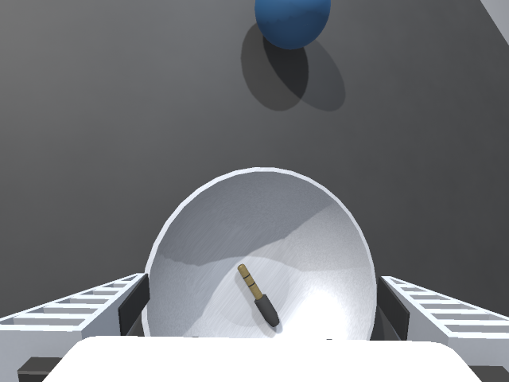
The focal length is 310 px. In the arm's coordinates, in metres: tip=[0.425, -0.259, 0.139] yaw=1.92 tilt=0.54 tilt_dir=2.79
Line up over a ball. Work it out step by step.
Ball: at (292, 21)
Going straight down, the gripper lands at: (209, 271)
Gap right in the picture ≈ 0.051 m
Gap up in the picture ≈ 0.199 m
Picture right, in the arm's axes = (cos(yaw), sin(yaw)) = (cos(1.92), sin(1.92)) = (-0.342, 0.940)
Picture up, in the arm's axes = (-sin(yaw), cos(yaw)) = (-0.940, -0.342)
Move = gap right · picture right + gap up · picture up = 0.051 · (-0.342, 0.940) + 0.199 · (-0.940, -0.342) = (-0.205, -0.020) m
Target = tip + move = (0.425, -0.259) + (-0.205, -0.020) = (0.220, -0.279) m
Distance to move = √((-0.205)² + (-0.020)²) = 0.206 m
Already lined up (within 0.02 m)? 0.206 ≥ 0.02, so no
